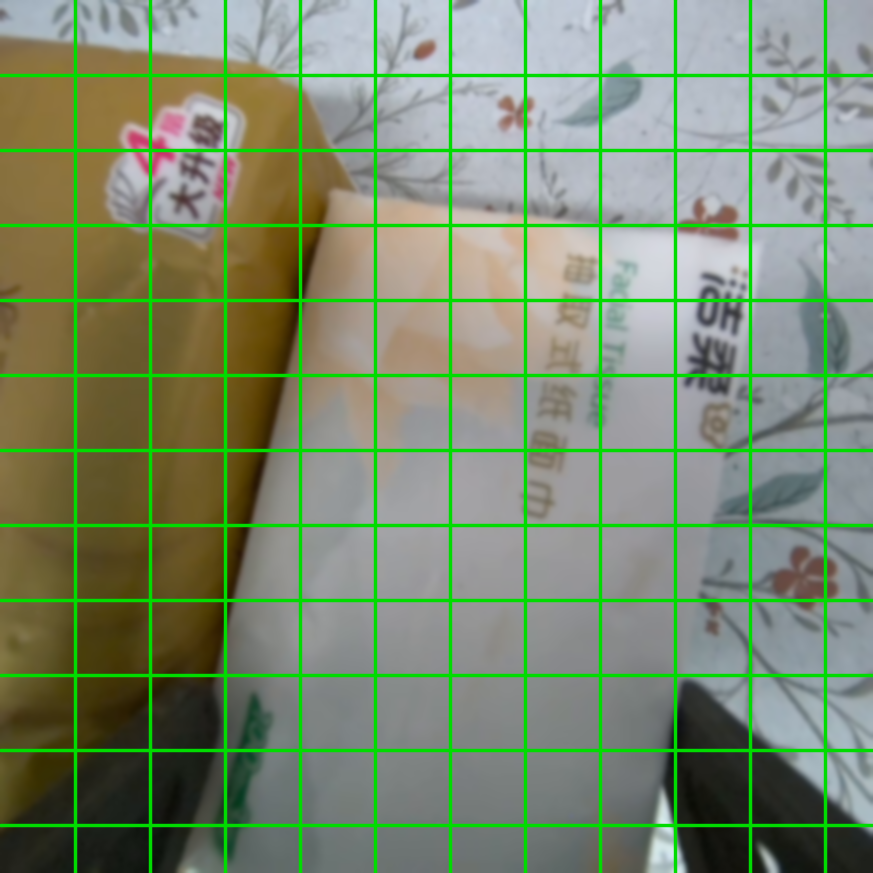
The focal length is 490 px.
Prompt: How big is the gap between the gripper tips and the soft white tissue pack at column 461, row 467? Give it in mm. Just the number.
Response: 45

